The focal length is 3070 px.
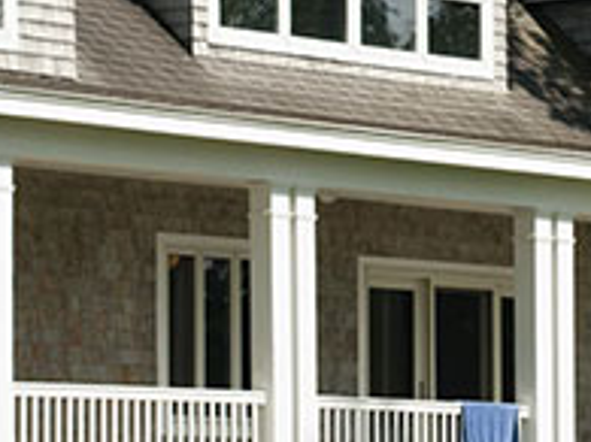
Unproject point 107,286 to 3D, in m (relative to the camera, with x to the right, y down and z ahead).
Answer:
(-1.59, 0.55, 26.12)

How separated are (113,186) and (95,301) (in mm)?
1005

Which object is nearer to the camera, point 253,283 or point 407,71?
point 253,283

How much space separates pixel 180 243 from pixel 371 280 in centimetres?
256

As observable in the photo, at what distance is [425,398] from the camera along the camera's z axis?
29.3 m

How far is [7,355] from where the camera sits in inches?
872

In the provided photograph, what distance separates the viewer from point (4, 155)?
22.3 meters

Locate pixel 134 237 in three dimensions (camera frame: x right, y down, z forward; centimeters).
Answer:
(-137, 14, 2639)

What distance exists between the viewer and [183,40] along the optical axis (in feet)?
91.1

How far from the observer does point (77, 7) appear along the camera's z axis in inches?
1075

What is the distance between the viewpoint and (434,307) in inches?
1156

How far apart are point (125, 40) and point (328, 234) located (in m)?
2.65

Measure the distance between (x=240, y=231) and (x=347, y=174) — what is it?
2738mm

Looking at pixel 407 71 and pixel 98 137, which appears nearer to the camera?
pixel 98 137

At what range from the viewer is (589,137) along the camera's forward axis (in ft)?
100

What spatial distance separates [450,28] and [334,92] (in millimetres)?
2233

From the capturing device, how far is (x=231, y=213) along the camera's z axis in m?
27.3

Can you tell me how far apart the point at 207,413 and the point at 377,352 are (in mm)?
3129

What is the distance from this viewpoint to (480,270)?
97.6 ft

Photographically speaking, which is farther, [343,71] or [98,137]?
[343,71]

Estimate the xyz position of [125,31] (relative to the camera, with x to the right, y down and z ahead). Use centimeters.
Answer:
(-150, -168, 2746)
